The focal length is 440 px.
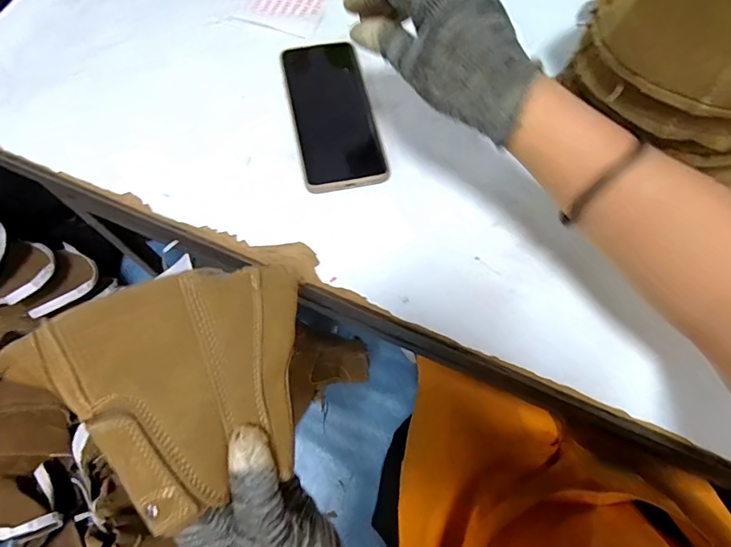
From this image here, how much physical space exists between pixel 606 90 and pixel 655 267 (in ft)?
0.412

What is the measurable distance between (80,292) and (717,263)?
1105 millimetres

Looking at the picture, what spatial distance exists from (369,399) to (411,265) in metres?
0.799

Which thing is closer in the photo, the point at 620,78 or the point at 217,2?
the point at 620,78

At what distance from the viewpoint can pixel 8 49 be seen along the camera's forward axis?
1.446ft

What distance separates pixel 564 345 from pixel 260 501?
0.263 meters

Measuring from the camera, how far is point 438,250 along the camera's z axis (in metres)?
0.372

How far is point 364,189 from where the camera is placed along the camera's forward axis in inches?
15.27

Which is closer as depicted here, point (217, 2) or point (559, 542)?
point (559, 542)

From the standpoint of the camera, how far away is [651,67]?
265mm

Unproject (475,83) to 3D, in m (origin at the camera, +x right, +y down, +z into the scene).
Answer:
(0.068, -0.117, 0.271)

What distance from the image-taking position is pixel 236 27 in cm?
46.1

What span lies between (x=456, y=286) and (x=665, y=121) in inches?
7.18

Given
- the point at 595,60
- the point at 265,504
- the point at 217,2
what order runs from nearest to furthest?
1. the point at 265,504
2. the point at 595,60
3. the point at 217,2

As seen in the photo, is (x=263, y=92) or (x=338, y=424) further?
(x=338, y=424)

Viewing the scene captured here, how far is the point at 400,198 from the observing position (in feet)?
1.281

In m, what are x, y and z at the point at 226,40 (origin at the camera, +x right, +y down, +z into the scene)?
(-0.143, -0.240, 0.457)

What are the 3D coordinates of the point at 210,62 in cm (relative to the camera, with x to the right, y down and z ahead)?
(-15.7, -21.4, 44.9)

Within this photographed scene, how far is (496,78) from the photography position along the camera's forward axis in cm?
26.7

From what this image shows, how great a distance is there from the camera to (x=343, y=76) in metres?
0.434

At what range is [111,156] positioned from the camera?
40.4cm

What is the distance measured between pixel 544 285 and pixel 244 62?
1.172 feet

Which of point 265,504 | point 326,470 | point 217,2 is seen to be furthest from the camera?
point 326,470
